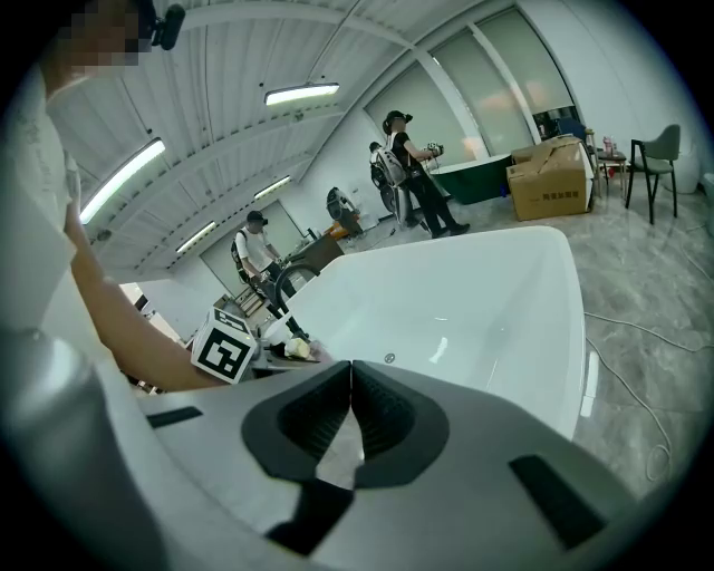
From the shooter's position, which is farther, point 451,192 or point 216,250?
point 216,250

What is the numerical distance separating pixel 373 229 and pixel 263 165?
10.709 feet

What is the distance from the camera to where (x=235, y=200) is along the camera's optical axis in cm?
365.8

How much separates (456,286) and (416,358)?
440 millimetres

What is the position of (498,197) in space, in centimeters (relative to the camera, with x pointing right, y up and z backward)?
(208.0, 123.5, -188.8)

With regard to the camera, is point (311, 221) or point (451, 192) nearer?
point (451, 192)

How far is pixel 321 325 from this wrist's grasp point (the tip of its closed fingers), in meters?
1.299

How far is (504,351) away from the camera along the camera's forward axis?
56.5 cm

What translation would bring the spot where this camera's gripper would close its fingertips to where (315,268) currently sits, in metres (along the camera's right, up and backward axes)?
(-0.166, 0.112, -0.593)

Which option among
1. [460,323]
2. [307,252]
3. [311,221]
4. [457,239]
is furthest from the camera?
[311,221]

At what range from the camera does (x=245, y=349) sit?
0.600 feet

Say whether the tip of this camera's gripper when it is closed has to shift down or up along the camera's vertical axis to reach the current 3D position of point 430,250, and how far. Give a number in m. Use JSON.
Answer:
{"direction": "up", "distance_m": 0.208}

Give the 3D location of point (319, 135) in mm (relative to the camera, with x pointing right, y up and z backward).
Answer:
(-971, 3913, -3612)

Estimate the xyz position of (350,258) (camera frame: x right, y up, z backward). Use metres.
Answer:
(-0.041, 0.188, -1.311)

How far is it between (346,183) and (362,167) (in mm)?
758

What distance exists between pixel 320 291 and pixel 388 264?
614 mm

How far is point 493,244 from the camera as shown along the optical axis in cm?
53.8

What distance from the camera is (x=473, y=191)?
207.4cm

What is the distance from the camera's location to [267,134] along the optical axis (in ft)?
7.038

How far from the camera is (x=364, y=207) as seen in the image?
4551 mm

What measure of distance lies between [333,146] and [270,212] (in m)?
2.605

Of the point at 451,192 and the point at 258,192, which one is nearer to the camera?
the point at 451,192

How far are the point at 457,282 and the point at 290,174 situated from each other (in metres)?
5.627

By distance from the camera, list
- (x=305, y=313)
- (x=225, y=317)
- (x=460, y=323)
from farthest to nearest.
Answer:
(x=305, y=313) → (x=460, y=323) → (x=225, y=317)

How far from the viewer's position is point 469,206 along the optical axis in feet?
7.277

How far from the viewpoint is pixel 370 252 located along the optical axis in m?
1.140

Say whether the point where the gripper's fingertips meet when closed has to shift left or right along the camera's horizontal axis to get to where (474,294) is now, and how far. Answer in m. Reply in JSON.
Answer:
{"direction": "right", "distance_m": 0.570}
